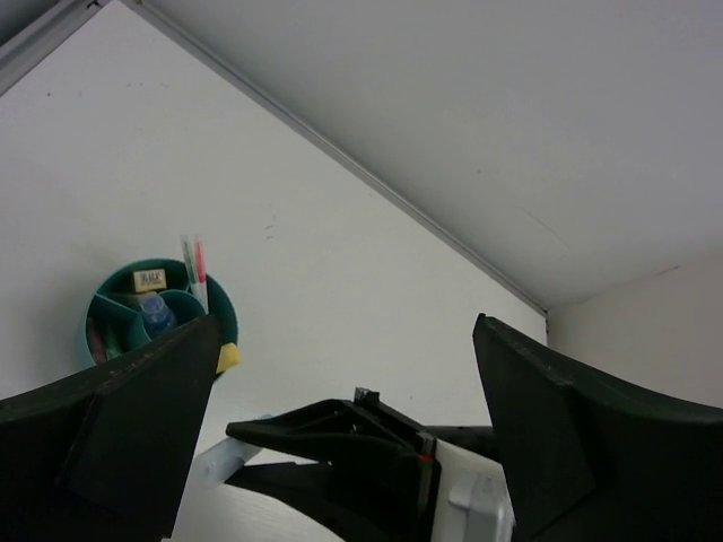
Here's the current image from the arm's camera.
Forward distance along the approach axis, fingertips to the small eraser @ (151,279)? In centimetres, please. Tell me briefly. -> 21.4 centimetres from the fingertips.
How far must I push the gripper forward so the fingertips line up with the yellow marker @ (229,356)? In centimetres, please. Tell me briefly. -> 14.5 centimetres ahead.
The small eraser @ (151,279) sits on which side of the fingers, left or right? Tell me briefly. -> Hmm, left.
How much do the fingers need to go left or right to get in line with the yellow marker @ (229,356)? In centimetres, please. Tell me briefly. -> Should be 13.2 centimetres to the left.
